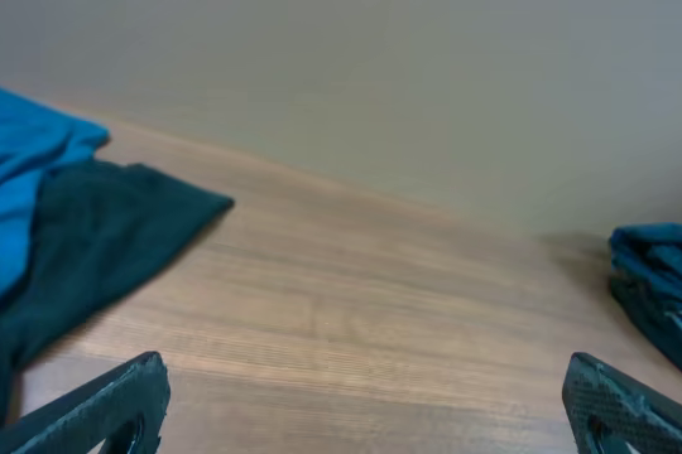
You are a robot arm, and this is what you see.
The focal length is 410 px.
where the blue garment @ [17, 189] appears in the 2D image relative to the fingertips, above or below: above
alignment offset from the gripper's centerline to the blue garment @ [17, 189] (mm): left 279 and down 42
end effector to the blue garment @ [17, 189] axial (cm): 23.0
